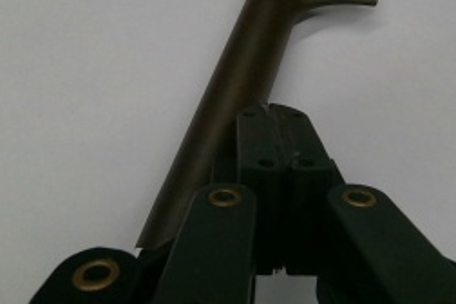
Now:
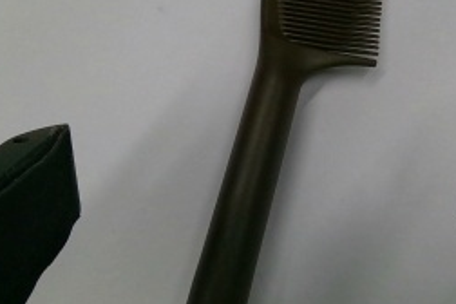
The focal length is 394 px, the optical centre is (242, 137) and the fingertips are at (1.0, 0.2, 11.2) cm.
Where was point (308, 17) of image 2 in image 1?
out of view
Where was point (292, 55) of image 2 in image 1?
out of view
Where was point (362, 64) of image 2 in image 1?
[361, 2]
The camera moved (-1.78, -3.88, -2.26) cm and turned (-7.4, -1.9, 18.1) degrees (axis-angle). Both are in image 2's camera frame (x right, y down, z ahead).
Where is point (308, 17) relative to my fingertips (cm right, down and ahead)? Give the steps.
Same point in image 1: out of view, so can't triangulate
Estimated depth ≈ 15.8 cm
Right of the camera = (x − centre x) × depth ÷ focal length = (308 − 242) × 15.8 ÷ 394 = 2.6 cm
Down from the camera = (y − centre y) × depth ÷ focal length = (17 − 137) × 15.8 ÷ 394 = -4.8 cm
Offset = (right, down, depth) − fingertips = (2.6, -4.8, 15.8) − (1.0, 0.2, 11.2) = (1.6, -5.0, 4.6) cm
Would the fingertips close on that exact spot? no
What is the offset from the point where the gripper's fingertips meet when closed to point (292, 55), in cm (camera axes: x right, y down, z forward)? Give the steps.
Same point in image 1: out of view, so can't triangulate
Estimated depth ≈ 15.0 cm
Right of the camera = (x − centre x) × depth ÷ focal length = (292 − 242) × 15.0 ÷ 394 = 1.9 cm
Down from the camera = (y − centre y) × depth ÷ focal length = (55 − 137) × 15.0 ÷ 394 = -3.1 cm
Offset = (right, down, depth) − fingertips = (1.9, -3.1, 15.0) − (1.0, 0.2, 11.2) = (0.9, -3.3, 3.8) cm
Would the fingertips close on that exact spot? no
